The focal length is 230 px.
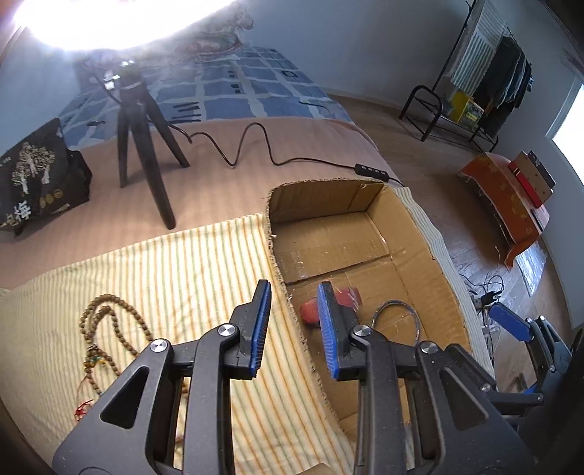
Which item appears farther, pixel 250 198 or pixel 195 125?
pixel 195 125

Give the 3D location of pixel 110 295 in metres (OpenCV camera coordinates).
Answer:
(-0.202, 0.071, 0.181)

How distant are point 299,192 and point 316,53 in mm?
1530

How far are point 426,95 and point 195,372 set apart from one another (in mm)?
2230

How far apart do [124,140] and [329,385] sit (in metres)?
0.366

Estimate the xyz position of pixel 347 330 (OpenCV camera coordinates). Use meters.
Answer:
(0.022, 0.039, 0.082)

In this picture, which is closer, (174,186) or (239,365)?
(239,365)

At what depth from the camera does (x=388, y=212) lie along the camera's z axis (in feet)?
0.941

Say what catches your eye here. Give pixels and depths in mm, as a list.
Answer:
- bed (218, 190): 305 mm

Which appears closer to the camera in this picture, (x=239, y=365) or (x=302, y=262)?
(x=239, y=365)

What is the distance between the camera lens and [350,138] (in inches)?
18.32

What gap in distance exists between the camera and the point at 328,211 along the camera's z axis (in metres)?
0.296

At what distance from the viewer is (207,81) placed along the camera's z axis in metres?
0.568

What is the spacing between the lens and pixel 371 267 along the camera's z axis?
273mm

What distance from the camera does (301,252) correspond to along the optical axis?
0.262 metres

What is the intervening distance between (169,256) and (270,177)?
18.8cm

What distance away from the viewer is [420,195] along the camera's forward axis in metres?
0.992

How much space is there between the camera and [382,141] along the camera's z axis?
4.001 feet
